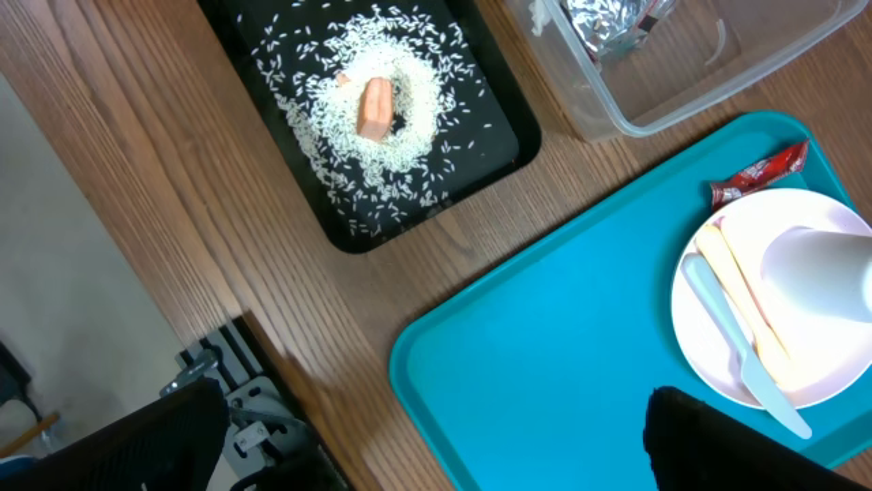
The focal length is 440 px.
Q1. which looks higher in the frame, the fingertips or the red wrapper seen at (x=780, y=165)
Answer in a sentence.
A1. In the frame, the red wrapper seen at (x=780, y=165) appears higher than the fingertips.

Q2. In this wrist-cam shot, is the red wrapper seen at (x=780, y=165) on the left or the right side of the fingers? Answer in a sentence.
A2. To line up with the red wrapper seen at (x=780, y=165), the gripper must shift right.

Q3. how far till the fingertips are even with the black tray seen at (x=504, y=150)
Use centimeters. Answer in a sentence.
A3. The approach depth from the fingertips to the black tray seen at (x=504, y=150) is about 30.6 cm.

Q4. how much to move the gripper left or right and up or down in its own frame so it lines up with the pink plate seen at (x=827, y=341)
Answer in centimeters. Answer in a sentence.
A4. Aligning the claw with the pink plate seen at (x=827, y=341) in the gripper frame takes 33.7 cm to the right and 16.8 cm down.

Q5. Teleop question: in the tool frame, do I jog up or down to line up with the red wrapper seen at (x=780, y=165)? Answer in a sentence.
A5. To aim directly at the red wrapper seen at (x=780, y=165), the end effector must shift, in its own frame, down.

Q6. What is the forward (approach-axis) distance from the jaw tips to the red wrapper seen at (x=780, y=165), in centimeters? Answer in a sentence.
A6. The along-axis distance from the fingertips to the red wrapper seen at (x=780, y=165) works out to 29.1 cm.

